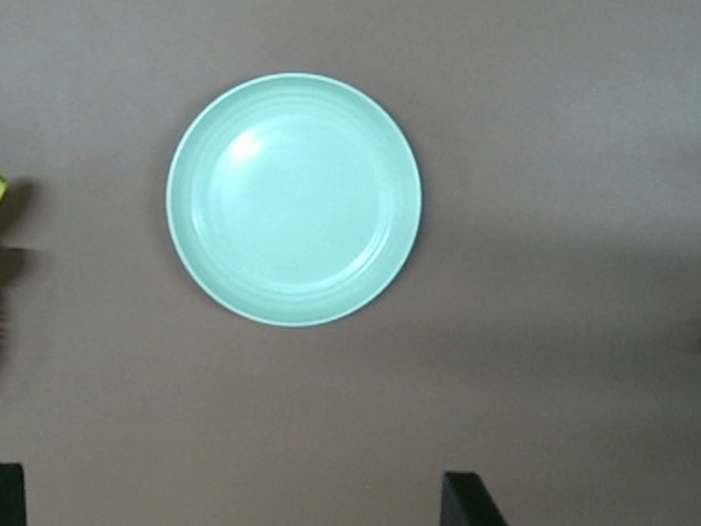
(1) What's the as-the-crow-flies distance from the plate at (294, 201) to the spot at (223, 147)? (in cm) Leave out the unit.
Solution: 7.2
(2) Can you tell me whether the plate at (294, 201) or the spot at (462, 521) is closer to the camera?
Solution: spot at (462, 521)
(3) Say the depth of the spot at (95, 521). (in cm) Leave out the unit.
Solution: 60.9
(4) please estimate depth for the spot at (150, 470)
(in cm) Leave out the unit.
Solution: 60.5
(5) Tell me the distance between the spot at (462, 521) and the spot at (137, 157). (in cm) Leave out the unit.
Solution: 48.6
